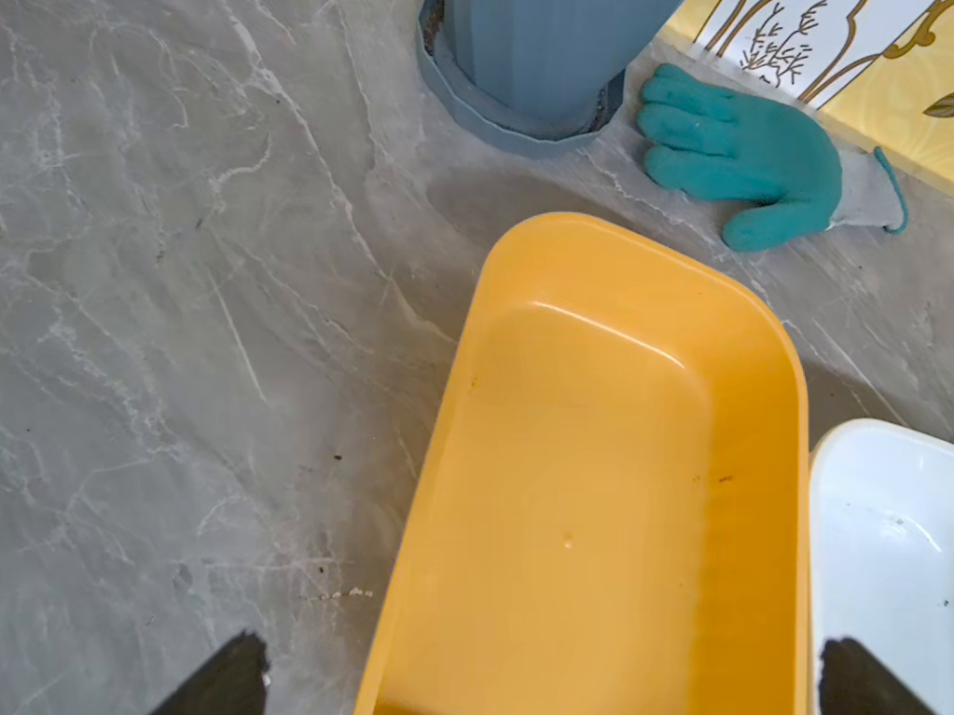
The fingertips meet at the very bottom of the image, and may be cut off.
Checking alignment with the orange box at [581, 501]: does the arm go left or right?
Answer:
right
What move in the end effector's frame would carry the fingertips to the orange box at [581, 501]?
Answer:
right: 0.9 inches, down: 4.8 inches and forward: 6.7 inches
